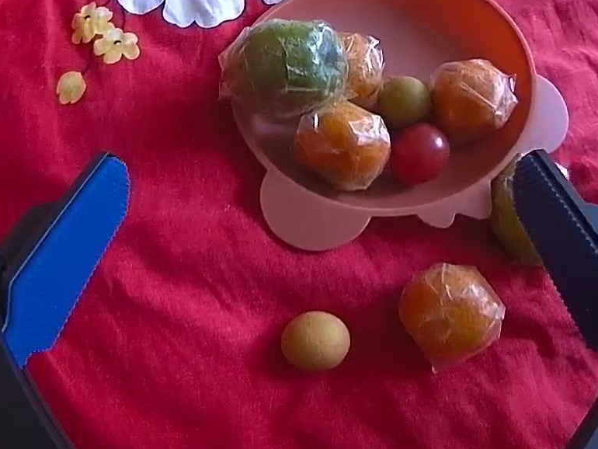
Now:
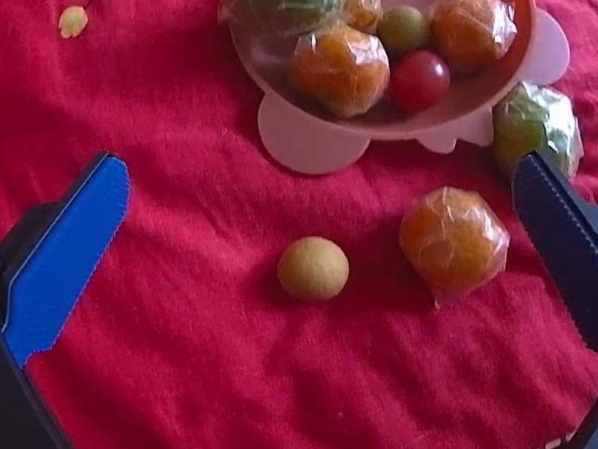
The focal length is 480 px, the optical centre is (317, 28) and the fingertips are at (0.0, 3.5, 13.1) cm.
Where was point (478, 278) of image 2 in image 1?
[473, 348]
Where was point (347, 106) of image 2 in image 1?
[348, 183]
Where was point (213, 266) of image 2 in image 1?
[219, 340]
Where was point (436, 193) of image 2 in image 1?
[435, 270]
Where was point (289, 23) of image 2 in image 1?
[291, 105]
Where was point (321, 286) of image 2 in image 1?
[323, 358]
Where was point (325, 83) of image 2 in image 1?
[327, 161]
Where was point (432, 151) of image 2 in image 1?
[431, 225]
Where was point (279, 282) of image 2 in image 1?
[282, 354]
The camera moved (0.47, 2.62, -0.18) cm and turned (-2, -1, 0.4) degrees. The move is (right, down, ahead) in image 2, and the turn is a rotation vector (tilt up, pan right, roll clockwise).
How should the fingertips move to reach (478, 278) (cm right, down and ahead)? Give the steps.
Match in image 1: (473, 348)
Lens distortion: too large to triangulate
Estimated depth: about 15.2 cm
Right of the camera: about 5.9 cm
Down from the camera: about 9.2 cm
From the fingertips = (right, down, depth) - fingertips = (5.9, 9.2, 15.2) - (0.0, 3.5, 13.1) = (5.9, 5.7, 2.1) cm
If I closed now, would that point be between the fingertips? no
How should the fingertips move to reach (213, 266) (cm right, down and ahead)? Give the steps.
Match in image 1: (219, 340)
Lens distortion: too large to triangulate
Estimated depth: about 16.1 cm
Right of the camera: about -3.9 cm
Down from the camera: about 9.0 cm
From the fingertips = (right, down, depth) - fingertips = (-3.9, 9.0, 16.1) - (0.0, 3.5, 13.1) = (-3.9, 5.5, 3.0) cm
If I closed now, would that point be between the fingertips? no
